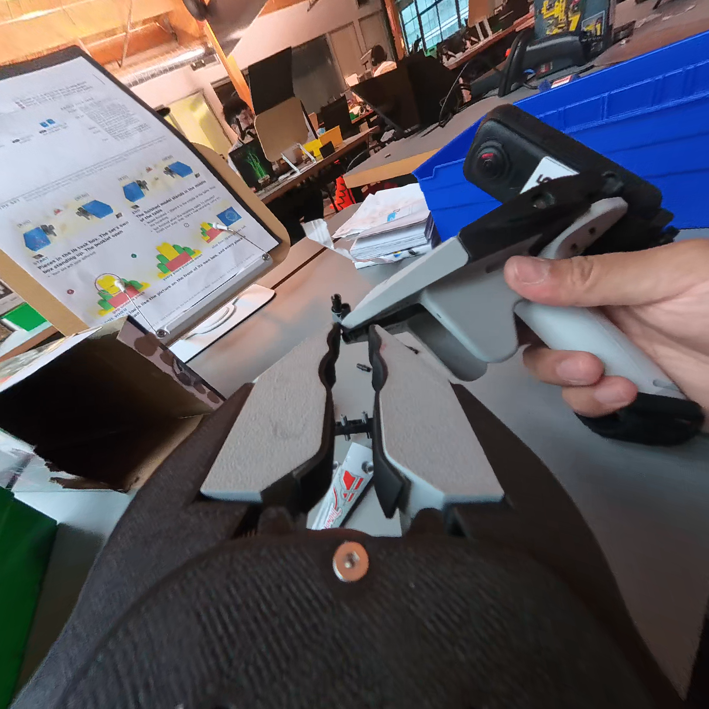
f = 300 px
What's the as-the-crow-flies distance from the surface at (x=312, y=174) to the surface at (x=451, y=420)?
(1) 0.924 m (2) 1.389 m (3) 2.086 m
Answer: (3) 2.086 m
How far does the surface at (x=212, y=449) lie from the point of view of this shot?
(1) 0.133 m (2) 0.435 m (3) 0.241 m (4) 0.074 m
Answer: (4) 0.074 m
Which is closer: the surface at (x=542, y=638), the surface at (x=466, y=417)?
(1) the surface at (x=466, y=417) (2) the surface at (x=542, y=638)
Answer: (2) the surface at (x=542, y=638)
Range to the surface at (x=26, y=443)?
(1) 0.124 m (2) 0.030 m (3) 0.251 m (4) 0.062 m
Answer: (3) 0.251 m
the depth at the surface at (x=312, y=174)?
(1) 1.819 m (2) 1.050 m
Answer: (1) 1.819 m
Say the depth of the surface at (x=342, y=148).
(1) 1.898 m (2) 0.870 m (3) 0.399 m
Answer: (1) 1.898 m
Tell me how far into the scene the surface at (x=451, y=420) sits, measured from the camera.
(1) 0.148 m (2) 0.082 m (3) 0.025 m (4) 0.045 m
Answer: (2) 0.082 m
